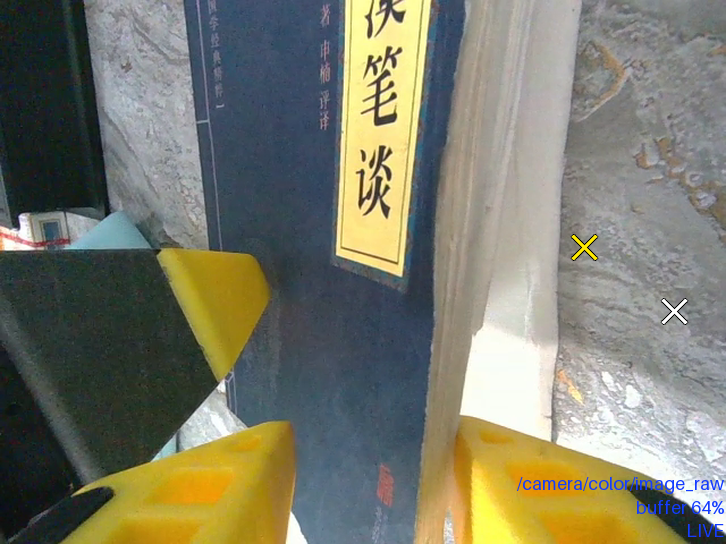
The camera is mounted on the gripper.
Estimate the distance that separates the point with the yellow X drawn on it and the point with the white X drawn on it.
Roughly 2.2 cm in a straight line.

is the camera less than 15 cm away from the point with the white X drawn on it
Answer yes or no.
Yes

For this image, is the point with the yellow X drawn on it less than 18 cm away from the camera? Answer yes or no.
Yes

